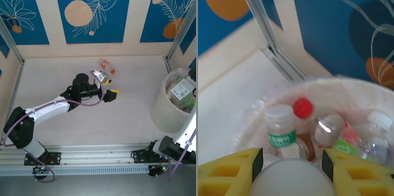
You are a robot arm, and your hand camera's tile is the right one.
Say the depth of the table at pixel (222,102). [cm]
60 centimeters
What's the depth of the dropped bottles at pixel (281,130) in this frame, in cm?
21 centimeters
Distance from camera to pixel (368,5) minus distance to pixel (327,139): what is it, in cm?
-7 centimeters
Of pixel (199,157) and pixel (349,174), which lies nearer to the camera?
pixel (349,174)
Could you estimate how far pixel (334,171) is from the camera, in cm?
7 centimeters
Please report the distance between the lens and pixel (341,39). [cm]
28 centimeters
